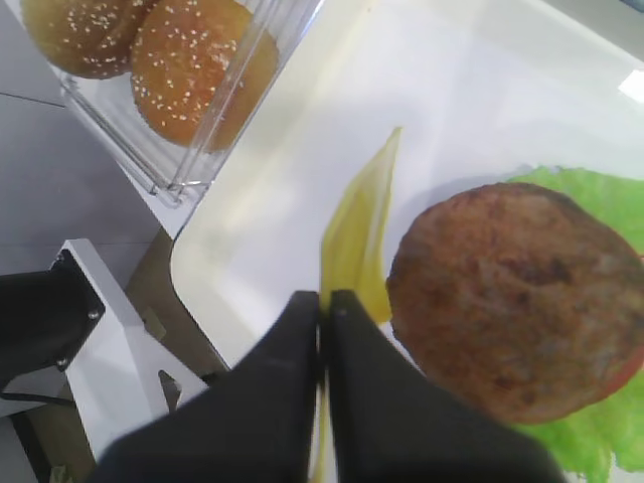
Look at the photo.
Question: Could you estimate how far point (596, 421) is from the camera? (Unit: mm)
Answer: Its depth is about 187 millimeters.

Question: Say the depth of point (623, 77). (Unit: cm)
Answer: Estimated at 20 centimeters.

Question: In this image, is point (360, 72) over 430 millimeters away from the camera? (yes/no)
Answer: no

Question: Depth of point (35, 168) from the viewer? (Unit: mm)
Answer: Close to 1084 millimeters.

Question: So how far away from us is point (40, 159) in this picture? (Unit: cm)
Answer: 108 centimeters from the camera.

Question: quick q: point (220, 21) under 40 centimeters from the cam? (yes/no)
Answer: yes

